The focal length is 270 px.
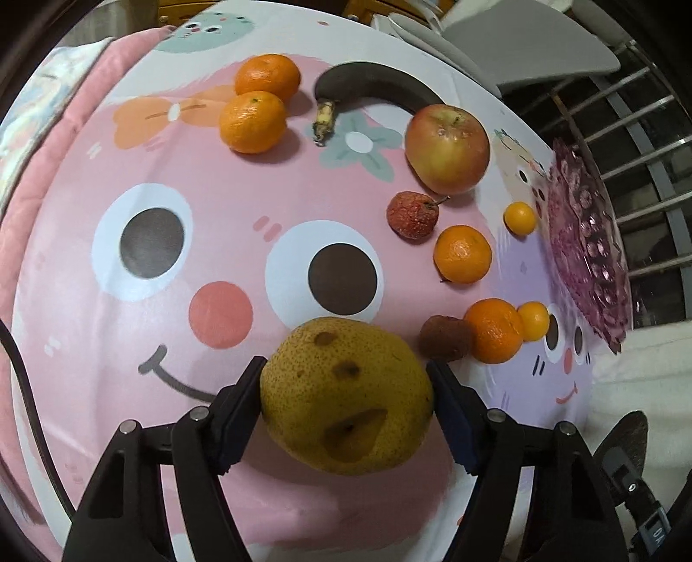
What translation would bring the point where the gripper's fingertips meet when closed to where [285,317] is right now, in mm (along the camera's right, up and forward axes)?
(-30, 23, 3)

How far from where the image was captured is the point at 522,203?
7.72 inches

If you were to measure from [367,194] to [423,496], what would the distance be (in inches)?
8.40

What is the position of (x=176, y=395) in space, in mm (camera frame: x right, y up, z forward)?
(-84, -51, 107)

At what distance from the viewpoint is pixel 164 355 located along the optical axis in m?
0.109

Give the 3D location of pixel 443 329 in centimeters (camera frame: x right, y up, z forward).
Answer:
(5.5, -2.0, 14.2)

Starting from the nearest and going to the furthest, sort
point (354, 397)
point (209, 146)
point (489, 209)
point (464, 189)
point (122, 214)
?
1. point (354, 397)
2. point (122, 214)
3. point (209, 146)
4. point (464, 189)
5. point (489, 209)

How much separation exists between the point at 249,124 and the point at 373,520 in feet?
0.822

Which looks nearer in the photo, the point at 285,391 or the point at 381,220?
the point at 285,391

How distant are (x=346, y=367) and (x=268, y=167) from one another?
12.6 cm

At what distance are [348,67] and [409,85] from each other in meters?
0.055

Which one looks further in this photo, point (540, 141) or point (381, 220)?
point (540, 141)

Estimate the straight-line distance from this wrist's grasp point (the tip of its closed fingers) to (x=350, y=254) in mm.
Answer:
61

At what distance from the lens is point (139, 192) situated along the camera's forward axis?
11.3cm

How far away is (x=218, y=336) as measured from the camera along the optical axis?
120 millimetres

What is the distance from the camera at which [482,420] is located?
0.228 ft

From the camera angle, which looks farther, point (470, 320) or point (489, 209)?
point (489, 209)

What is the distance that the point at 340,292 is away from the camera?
0.481 ft

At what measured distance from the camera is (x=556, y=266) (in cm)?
24.9

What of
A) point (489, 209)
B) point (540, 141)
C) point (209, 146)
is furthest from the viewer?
point (540, 141)

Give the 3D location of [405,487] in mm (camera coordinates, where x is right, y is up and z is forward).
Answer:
(40, -129, 140)

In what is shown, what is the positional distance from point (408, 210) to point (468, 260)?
0.154 ft

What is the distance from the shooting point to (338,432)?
0.082 meters

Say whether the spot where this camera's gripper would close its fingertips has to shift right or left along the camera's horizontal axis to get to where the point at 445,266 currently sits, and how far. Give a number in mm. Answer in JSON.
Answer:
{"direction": "right", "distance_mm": 62}

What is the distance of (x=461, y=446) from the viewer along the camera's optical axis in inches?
2.69

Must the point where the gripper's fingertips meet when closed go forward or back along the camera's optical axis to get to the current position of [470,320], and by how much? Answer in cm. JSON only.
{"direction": "forward", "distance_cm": 2.4}

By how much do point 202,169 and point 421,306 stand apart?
159 millimetres
